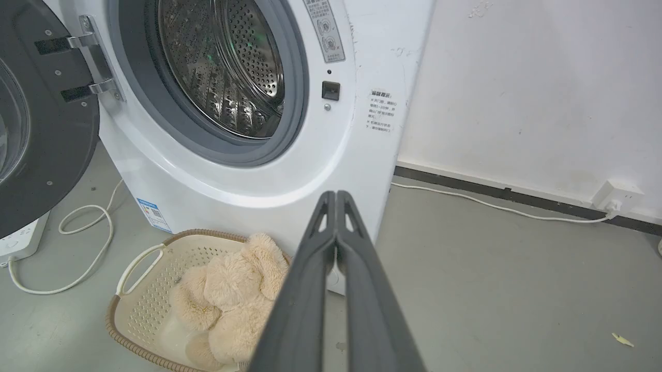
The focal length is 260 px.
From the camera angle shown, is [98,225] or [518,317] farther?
[98,225]

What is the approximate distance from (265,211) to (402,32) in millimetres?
358

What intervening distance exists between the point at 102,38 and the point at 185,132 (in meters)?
0.186

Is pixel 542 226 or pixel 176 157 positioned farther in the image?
pixel 542 226

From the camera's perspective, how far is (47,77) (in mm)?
359

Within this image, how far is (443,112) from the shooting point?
770 millimetres

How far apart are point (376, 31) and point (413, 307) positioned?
0.576 meters

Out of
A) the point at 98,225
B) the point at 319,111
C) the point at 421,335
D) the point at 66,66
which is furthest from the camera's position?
the point at 98,225

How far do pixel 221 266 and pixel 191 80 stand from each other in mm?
378

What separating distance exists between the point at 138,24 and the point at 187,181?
0.921ft

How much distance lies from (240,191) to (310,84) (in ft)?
0.885

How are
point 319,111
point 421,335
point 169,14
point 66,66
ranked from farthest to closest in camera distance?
point 421,335, point 169,14, point 66,66, point 319,111

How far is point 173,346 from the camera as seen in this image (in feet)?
1.614

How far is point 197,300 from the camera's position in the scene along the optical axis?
455 mm

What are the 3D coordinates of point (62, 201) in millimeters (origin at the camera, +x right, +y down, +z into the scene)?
(-876, 64, 799)

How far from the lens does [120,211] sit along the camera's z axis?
2.544 ft

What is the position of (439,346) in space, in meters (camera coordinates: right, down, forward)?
(0.233, 0.346, 0.521)

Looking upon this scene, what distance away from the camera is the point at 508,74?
25.82 inches

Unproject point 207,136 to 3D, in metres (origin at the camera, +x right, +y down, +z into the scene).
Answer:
(-0.237, -0.091, 0.492)

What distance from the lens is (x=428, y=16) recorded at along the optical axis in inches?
8.86

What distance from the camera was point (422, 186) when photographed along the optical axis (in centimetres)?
91.3

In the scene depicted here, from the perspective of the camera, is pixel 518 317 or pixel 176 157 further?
pixel 518 317

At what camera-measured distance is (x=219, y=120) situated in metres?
0.538
